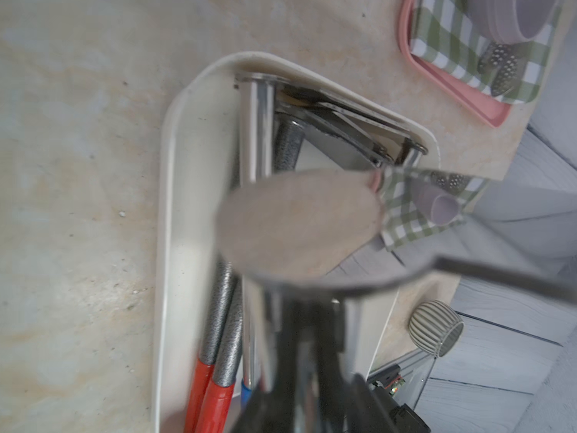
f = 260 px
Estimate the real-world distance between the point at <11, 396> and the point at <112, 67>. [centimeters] Roughly 23.8cm in a straight line.
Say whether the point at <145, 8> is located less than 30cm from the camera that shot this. yes
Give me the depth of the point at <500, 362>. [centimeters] Somewhere near 73.0cm.
